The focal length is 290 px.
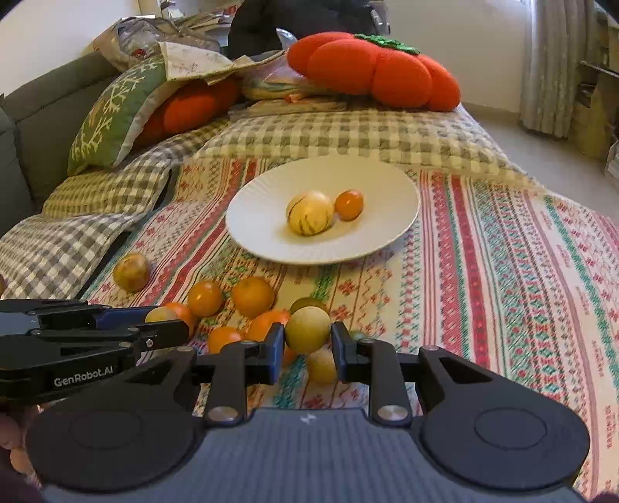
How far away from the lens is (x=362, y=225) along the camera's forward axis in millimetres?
310

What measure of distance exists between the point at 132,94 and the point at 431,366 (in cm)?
65.0

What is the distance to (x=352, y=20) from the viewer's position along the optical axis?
2.512ft

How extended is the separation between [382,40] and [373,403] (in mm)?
647

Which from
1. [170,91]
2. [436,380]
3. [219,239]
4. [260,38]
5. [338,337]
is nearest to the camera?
[436,380]

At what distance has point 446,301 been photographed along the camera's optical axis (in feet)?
0.793

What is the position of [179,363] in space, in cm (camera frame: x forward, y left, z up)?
(7.9, 4.0, -3.1)

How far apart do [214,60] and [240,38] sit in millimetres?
553

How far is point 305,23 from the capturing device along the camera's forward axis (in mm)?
827

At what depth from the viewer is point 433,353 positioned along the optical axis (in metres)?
0.084

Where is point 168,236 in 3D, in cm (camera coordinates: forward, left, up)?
(38.2, 20.0, 3.8)

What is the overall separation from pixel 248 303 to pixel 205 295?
45 millimetres

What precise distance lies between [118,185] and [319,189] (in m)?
0.376

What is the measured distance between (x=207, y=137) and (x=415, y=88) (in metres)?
0.445

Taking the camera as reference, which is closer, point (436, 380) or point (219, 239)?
point (436, 380)

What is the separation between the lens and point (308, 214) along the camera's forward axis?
299 millimetres

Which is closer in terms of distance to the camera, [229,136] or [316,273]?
[316,273]

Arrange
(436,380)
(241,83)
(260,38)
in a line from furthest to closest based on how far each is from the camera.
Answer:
(260,38) > (241,83) > (436,380)

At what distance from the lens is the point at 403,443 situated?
46 millimetres

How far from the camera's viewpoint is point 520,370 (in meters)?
0.175

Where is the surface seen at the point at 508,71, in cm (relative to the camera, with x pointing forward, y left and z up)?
(137.0, -149.0, 141.6)

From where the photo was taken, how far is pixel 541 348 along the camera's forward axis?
18.4 cm

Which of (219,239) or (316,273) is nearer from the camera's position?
(316,273)
